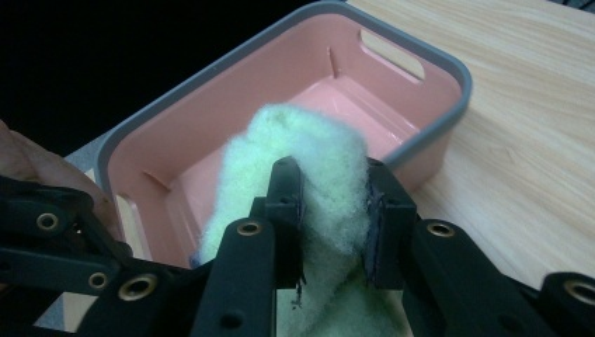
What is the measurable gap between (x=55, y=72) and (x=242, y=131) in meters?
0.595

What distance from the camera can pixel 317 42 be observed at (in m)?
0.325

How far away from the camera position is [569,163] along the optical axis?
0.237m

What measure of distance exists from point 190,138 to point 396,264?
28.3cm

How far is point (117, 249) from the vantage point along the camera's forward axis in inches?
3.99

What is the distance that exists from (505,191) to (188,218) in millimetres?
283

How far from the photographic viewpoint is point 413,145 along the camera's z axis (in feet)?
0.605

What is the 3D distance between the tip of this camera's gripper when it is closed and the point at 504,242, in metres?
0.184

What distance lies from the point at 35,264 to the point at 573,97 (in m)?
0.374

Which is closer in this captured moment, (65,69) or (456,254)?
(456,254)

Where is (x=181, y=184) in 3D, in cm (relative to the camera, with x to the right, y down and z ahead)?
(-12.6, 1.8, 33.2)

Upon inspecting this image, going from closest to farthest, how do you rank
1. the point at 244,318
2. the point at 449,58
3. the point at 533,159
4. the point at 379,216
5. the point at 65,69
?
1. the point at 244,318
2. the point at 379,216
3. the point at 449,58
4. the point at 533,159
5. the point at 65,69

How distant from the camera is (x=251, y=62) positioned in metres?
0.303

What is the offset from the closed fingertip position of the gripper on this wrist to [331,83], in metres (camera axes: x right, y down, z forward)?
(0.032, -0.104, 0.241)

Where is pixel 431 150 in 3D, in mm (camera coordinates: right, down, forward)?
(96, -12, 218)

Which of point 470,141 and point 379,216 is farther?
point 470,141

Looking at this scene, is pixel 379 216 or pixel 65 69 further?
pixel 65 69

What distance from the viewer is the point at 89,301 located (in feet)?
0.959

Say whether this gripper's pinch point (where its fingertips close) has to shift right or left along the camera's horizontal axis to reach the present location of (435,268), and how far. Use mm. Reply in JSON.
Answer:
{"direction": "right", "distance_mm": 18}

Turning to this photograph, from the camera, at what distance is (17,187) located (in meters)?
0.085

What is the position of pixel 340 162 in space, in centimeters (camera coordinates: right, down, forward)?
(1.3, -0.2, 9.4)

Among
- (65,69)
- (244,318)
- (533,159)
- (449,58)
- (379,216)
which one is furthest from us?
(65,69)

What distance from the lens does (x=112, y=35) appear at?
2.154ft

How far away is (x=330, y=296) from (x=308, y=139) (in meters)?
0.046

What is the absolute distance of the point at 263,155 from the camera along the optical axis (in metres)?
0.096

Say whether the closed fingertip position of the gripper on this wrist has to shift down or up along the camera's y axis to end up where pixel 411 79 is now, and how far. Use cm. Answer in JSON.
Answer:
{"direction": "up", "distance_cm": 8.2}

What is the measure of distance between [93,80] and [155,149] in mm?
544
